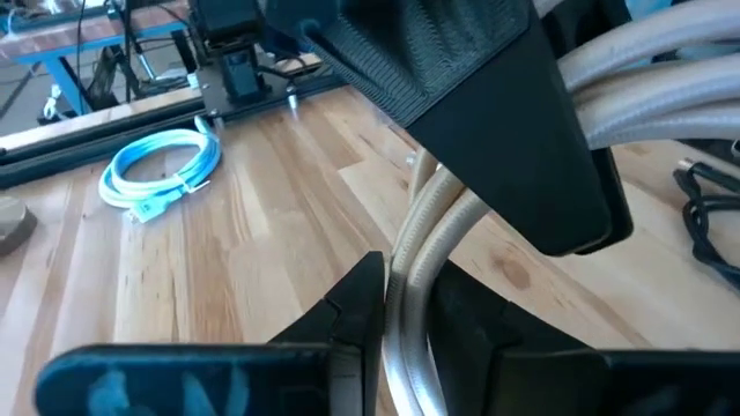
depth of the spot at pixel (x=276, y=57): 64.6 cm.
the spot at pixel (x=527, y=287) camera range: 27.1 cm.
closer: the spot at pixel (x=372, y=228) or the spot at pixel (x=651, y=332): The spot at pixel (x=651, y=332).
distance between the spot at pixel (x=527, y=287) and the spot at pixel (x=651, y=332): 7.7 cm.
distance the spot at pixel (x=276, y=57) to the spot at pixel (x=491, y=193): 65.9 cm.
